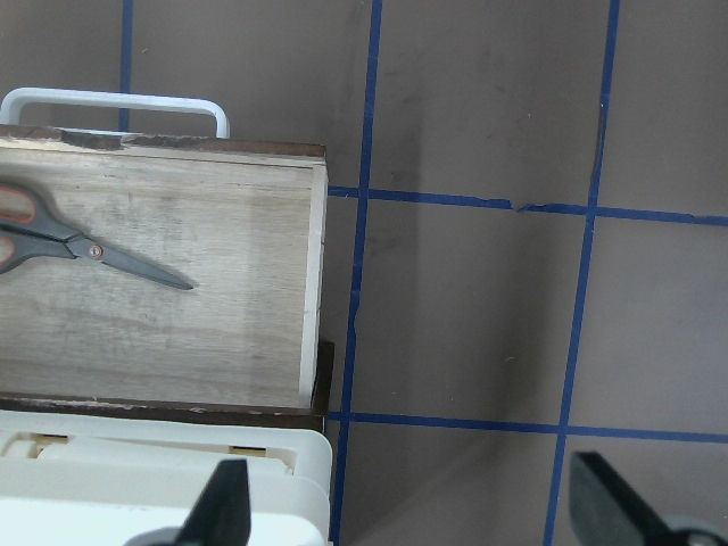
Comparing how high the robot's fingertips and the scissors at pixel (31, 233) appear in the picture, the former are lower.
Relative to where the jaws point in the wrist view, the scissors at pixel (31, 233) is 6 cm up.
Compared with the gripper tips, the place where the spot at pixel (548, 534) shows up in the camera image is lower.
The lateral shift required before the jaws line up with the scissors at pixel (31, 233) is 28 cm left.
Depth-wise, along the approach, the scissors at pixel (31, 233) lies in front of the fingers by 26 cm.
